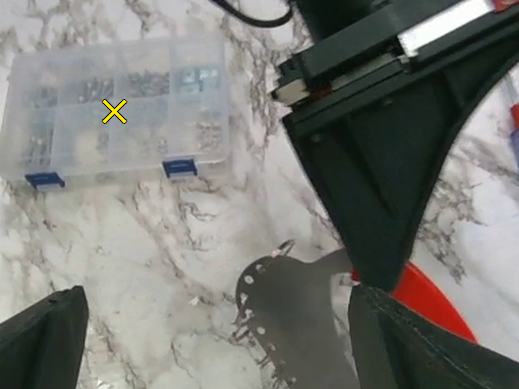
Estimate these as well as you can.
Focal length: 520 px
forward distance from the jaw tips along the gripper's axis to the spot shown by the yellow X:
29 centimetres
